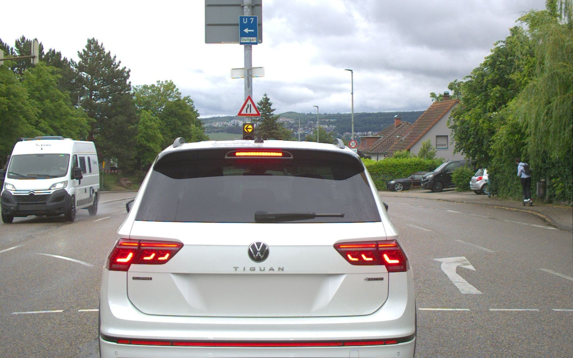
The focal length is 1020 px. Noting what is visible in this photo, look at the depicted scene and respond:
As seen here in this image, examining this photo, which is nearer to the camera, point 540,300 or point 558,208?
point 540,300

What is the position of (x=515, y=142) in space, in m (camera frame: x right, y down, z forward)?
(9.47, -1.33, 41.94)

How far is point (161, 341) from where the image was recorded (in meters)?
5.28

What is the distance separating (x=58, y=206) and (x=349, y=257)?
25259 millimetres

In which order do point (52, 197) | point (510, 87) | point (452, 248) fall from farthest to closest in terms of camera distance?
point (510, 87) → point (52, 197) → point (452, 248)

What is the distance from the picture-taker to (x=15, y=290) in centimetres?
1271

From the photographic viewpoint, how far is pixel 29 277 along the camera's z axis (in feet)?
46.8

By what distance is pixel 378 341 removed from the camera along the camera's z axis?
5.27 meters

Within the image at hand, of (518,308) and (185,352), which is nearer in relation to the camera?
(185,352)

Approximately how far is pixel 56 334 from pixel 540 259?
10.0m

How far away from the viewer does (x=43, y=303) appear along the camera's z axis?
11403 millimetres

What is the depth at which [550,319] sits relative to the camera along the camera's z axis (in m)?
10.4

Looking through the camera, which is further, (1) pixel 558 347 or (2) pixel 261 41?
(2) pixel 261 41

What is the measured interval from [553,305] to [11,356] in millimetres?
6018

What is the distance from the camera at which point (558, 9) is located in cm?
4017

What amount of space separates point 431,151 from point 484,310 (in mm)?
65904

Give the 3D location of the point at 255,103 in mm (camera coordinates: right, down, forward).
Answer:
(-994, -2475, 35342)

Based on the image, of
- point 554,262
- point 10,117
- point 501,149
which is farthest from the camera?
point 10,117

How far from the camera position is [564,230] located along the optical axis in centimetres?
2511

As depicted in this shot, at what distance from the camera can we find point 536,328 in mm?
9873

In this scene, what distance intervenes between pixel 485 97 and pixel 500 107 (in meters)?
0.86

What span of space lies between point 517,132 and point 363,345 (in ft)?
121

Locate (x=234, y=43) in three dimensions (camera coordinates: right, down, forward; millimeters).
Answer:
(-1733, -4546, 35557)
